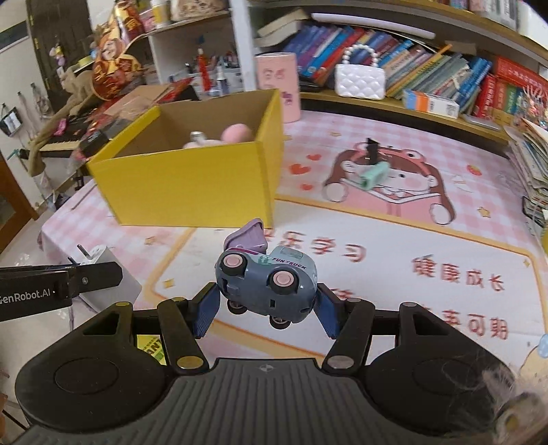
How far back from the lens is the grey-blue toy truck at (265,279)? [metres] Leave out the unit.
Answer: 0.118
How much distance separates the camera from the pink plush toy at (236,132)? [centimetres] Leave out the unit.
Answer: 35.4
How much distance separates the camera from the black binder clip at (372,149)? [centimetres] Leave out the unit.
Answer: 38.4
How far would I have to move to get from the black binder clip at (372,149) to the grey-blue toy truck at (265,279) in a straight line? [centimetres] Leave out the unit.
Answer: 35.5
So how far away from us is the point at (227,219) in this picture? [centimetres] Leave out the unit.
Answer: 31.8
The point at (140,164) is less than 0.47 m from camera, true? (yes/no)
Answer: yes
